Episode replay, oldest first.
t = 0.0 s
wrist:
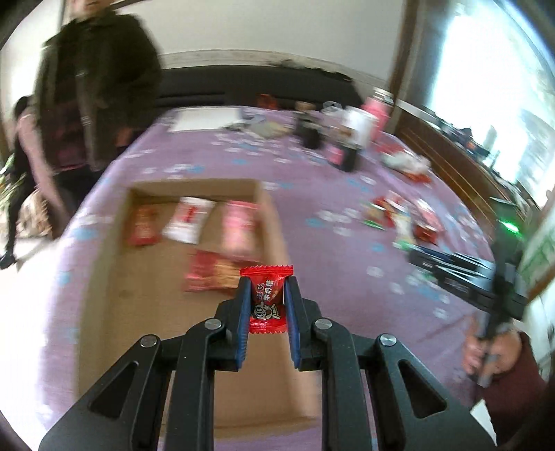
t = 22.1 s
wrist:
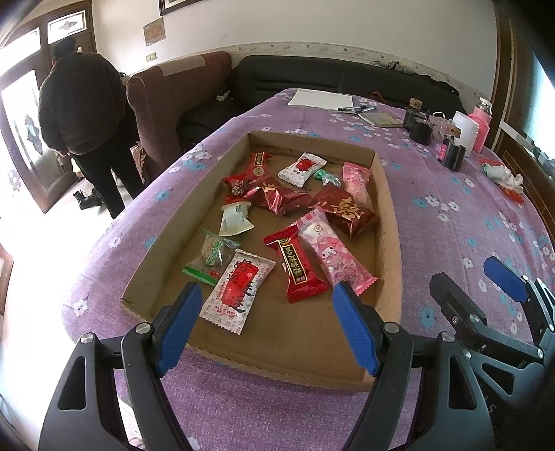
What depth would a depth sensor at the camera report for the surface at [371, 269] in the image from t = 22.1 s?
That's 7 inches.
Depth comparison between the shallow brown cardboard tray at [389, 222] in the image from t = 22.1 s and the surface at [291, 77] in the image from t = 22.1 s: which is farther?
The surface at [291, 77] in the image from t = 22.1 s, it's more distant.
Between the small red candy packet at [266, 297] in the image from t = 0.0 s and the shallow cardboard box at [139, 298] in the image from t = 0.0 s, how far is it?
Roughly 6 inches.
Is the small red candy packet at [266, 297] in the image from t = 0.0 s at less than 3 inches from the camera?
No.
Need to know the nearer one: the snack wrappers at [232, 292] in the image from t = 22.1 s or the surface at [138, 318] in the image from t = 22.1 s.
The surface at [138, 318] in the image from t = 22.1 s.
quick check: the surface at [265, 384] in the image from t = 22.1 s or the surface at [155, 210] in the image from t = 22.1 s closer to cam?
I'd say the surface at [265, 384] in the image from t = 22.1 s.
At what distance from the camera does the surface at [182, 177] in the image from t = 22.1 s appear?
The depth is 11 inches.
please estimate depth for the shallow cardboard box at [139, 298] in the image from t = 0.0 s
7 inches.
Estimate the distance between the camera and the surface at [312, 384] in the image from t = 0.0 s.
Depth: 5 inches.
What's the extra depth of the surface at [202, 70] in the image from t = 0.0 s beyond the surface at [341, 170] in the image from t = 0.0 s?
29 inches.
